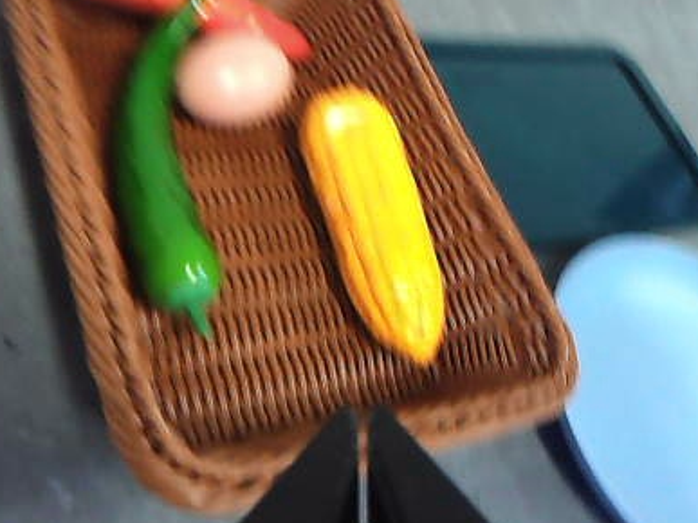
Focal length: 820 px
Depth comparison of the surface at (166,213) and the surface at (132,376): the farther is the surface at (166,213).
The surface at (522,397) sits 12.7 inches from the camera.
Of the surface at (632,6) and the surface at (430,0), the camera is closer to the surface at (430,0).
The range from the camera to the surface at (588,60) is 23.6 inches.
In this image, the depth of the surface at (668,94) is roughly 24.7 inches.
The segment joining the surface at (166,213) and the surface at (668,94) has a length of 17.9 inches.
